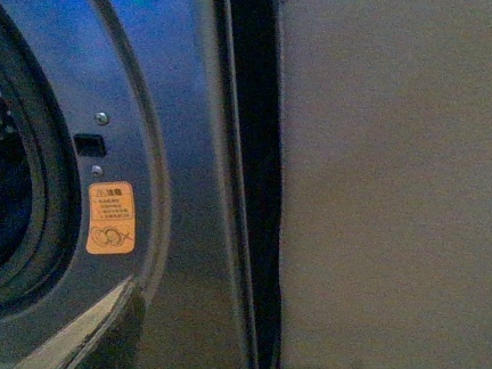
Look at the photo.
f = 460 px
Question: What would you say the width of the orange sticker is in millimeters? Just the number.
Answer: 31

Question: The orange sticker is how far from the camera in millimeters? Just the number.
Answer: 285

